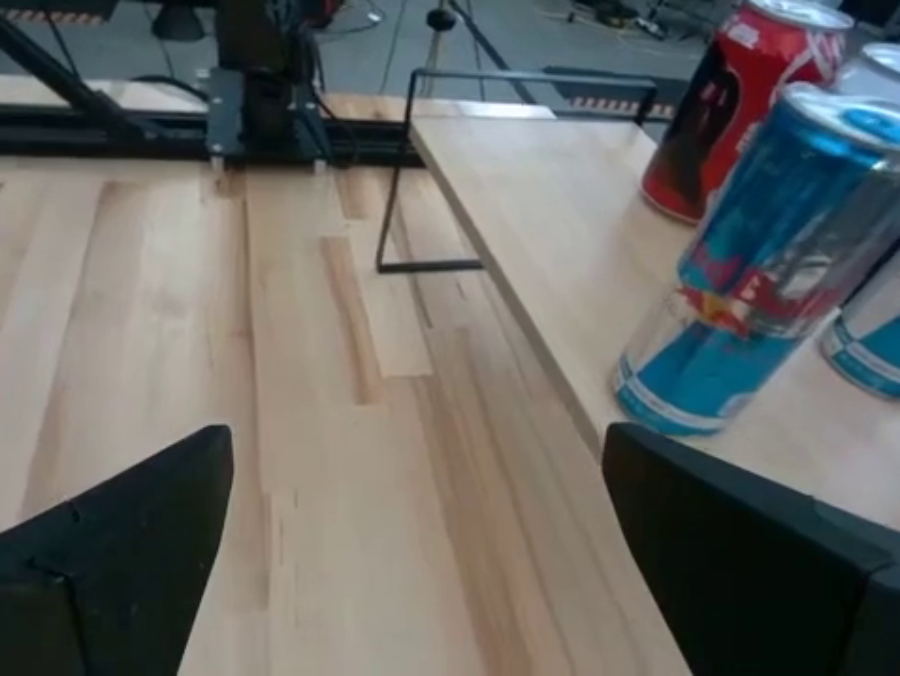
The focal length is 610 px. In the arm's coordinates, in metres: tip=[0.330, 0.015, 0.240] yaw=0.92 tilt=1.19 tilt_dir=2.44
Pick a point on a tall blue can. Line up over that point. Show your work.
Tall blue can: pixel (848, 160)
Going straight down, the gripper lands: below the image
Gap right in the image ≈ 0.126 m
Gap up in the image ≈ 0.097 m
Image right, in the arm's axes = (cos(yaw), sin(yaw)) = (cos(0.92), sin(0.92)) = (0.606, 0.796)
Image up, in the arm's axes = (-sin(yaw), cos(yaw)) = (-0.796, 0.606)
Move = gap right × image right + gap up × image up = 0.126 × (0.606, 0.796) + 0.097 × (-0.796, 0.606) = (-0.001, 0.159) m
Target = tip + move = (0.330, 0.015) + (-0.001, 0.159) = (0.329, 0.174) m
Distance to move = √((-0.001)² + 0.159²) = 0.159 m
Lined up before moving (within 0.02 m)? 0.159 ≥ 0.02, so no
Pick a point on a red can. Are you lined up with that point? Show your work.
Red can: pixel (776, 46)
Going straight down, the gripper lands: below the image
Gap right in the image ≈ 0.201 m
Gap up in the image ≈ 0.270 m
Image right, in the arm's axes = (cos(yaw), sin(yaw)) = (cos(0.92), sin(0.92)) = (0.606, 0.796)
Image up, in the arm's axes = (-sin(yaw), cos(yaw)) = (-0.796, 0.606)
Move = gap right × image right + gap up × image up = 0.201 × (0.606, 0.796) + 0.270 × (-0.796, 0.606) = (-0.093, 0.324) m
Target = tip + move = (0.330, 0.015) + (-0.093, 0.324) = (0.237, 0.339) m
Distance to move = √((-0.093)² + 0.324²) = 0.337 m
Lined up (within 0.02 m)? 0.337 ≥ 0.02, so no
